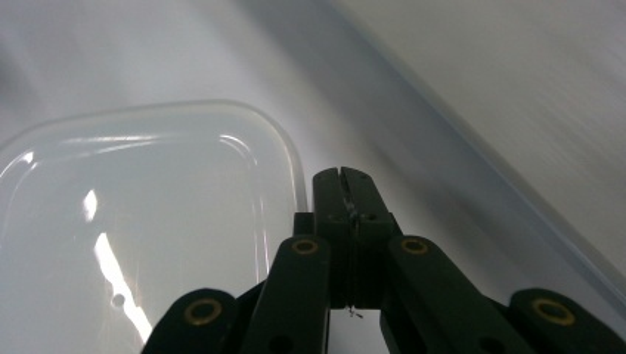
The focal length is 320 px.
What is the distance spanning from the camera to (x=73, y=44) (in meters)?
0.200

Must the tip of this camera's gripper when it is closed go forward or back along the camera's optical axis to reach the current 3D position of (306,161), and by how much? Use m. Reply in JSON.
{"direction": "forward", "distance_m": 0.057}

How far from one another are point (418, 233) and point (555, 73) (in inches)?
4.01

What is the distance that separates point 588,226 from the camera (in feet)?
0.443

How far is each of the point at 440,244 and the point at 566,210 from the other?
5.4 centimetres

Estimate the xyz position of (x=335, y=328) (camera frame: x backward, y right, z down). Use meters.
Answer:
(-0.146, 0.011, 0.069)

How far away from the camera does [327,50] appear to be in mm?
185

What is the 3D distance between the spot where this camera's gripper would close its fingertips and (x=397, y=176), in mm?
62

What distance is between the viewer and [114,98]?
18.8cm

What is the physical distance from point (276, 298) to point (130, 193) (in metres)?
0.146

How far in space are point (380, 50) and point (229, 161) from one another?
0.331 feet

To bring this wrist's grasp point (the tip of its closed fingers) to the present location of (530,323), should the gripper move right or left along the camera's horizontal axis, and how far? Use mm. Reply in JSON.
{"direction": "right", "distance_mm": 28}

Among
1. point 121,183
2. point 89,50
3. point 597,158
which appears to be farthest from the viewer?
point 89,50

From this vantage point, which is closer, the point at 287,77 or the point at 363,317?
the point at 363,317

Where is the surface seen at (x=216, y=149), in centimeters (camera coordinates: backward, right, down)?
(-17.4, -5.2, -1.5)

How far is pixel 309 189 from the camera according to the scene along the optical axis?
164mm

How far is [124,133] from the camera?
0.180 m

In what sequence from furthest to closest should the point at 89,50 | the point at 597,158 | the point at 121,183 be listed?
1. the point at 89,50
2. the point at 121,183
3. the point at 597,158

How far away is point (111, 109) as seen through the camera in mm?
185

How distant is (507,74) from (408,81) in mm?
47

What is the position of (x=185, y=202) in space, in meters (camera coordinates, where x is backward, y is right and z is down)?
(-0.167, -0.066, 0.014)

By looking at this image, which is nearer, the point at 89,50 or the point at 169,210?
the point at 169,210

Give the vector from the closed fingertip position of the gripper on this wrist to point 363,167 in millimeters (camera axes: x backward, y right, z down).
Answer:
(-53, 18, -11)

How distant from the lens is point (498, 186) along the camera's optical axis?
6.18 inches

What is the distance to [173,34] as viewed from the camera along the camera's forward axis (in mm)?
196

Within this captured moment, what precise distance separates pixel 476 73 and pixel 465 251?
8.7cm

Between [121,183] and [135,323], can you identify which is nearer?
[135,323]
